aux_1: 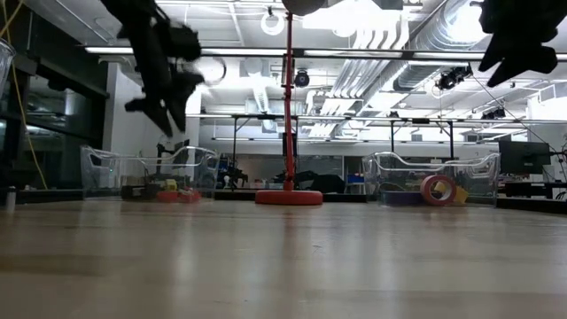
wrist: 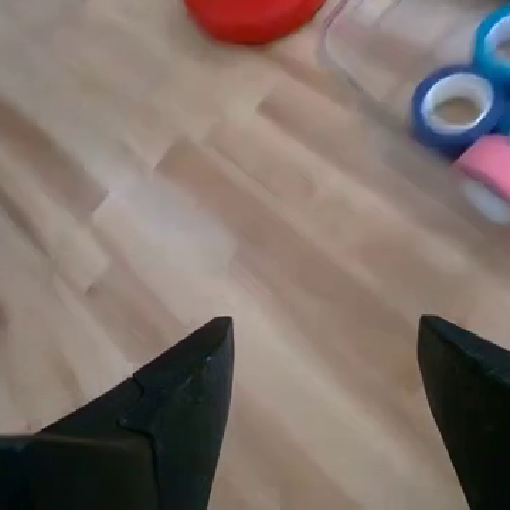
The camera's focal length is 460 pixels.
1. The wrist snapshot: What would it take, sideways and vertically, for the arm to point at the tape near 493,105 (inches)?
right 5.0 / up 1.7
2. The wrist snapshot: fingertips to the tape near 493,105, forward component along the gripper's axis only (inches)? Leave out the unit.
8.8
